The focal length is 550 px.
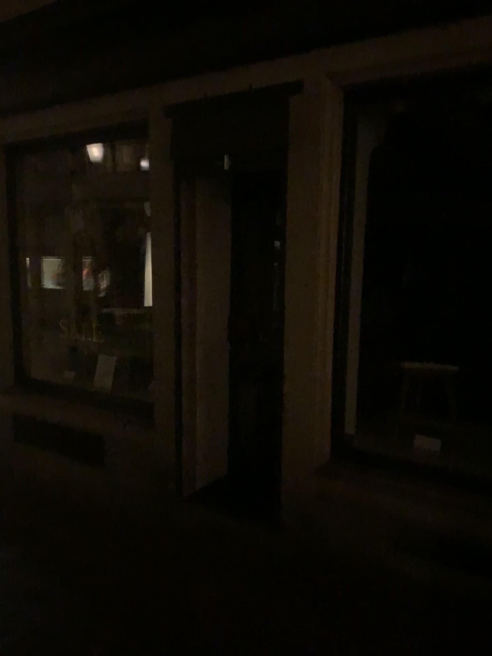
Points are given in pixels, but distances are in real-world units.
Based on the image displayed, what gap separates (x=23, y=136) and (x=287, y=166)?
7.68 feet

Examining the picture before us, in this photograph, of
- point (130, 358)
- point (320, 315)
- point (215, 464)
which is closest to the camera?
point (320, 315)

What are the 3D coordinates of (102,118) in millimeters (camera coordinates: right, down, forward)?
(-946, -1348, 3623)

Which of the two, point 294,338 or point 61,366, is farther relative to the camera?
point 61,366

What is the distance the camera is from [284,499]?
10.3ft

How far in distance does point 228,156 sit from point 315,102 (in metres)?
0.60

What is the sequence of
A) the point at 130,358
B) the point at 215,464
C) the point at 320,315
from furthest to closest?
the point at 130,358 → the point at 215,464 → the point at 320,315

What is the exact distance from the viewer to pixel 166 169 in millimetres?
3314

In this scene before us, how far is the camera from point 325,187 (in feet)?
9.32

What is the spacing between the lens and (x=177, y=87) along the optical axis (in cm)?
323

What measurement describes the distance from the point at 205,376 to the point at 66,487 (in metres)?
1.33

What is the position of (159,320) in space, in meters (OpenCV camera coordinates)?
(-0.54, 0.00, 3.44)

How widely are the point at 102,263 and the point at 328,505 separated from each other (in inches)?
111

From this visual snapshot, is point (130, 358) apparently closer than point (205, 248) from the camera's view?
No

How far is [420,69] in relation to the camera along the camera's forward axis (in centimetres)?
250

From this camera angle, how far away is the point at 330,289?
2.93 meters

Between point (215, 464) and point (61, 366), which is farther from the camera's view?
point (61, 366)

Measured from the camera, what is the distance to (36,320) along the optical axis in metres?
4.78

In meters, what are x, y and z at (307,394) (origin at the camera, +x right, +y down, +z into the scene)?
(0.35, 0.41, 3.03)

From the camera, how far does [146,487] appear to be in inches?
149

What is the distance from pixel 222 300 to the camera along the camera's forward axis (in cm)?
383

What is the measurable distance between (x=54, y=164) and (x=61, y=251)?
714mm

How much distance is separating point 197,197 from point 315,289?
117 centimetres
